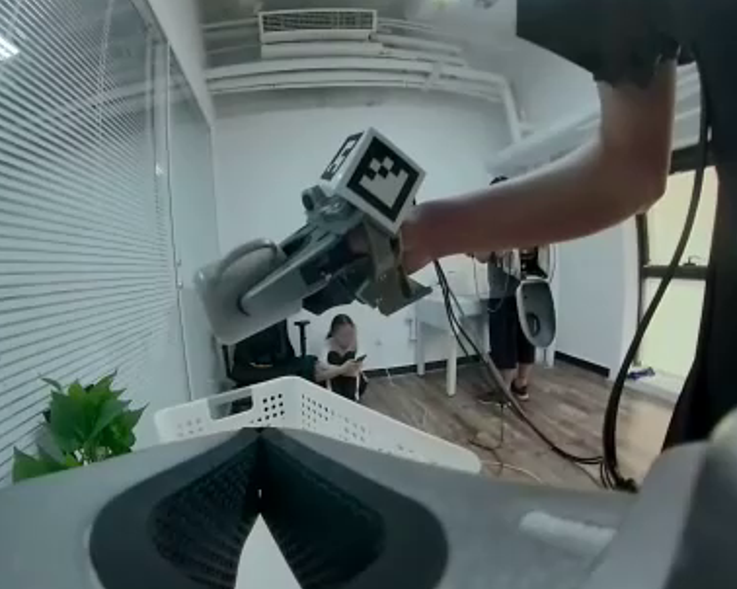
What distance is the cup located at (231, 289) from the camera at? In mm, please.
238 mm
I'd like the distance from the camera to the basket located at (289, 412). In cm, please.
50.4 cm
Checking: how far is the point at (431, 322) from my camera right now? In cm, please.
263.3 cm
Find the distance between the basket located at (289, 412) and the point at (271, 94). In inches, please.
112.4 in
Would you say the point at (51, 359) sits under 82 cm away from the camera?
yes
